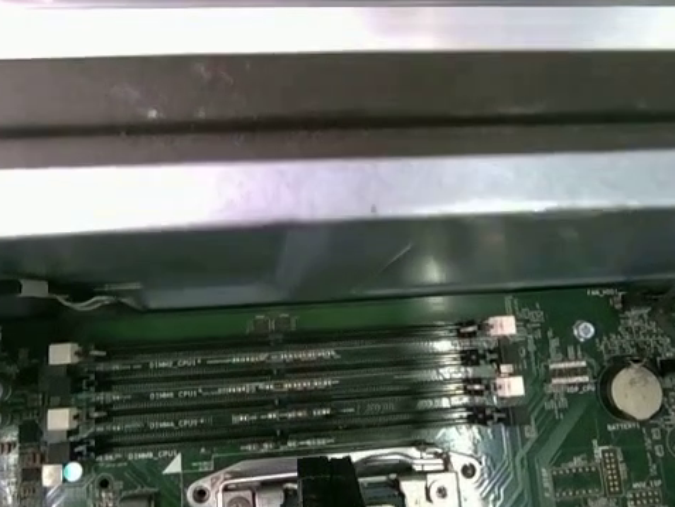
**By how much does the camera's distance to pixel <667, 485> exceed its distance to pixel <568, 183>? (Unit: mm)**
About 151 mm

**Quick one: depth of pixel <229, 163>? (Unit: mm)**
About 57 mm

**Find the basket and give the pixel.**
This photo doesn't show any basket.

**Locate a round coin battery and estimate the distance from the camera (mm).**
<633, 390>, 213 mm

